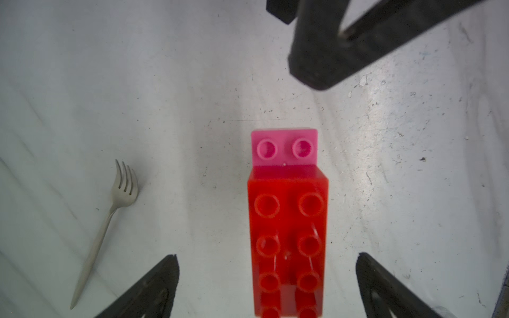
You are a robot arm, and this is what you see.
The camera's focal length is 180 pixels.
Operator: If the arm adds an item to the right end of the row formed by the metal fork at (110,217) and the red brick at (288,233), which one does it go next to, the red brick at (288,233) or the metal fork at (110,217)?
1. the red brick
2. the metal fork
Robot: 1
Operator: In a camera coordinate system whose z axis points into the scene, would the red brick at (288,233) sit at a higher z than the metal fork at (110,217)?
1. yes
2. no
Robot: 2
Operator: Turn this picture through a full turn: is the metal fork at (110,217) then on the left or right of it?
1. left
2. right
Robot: 1
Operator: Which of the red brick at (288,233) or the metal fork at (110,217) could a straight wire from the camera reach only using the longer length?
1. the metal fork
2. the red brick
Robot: 1
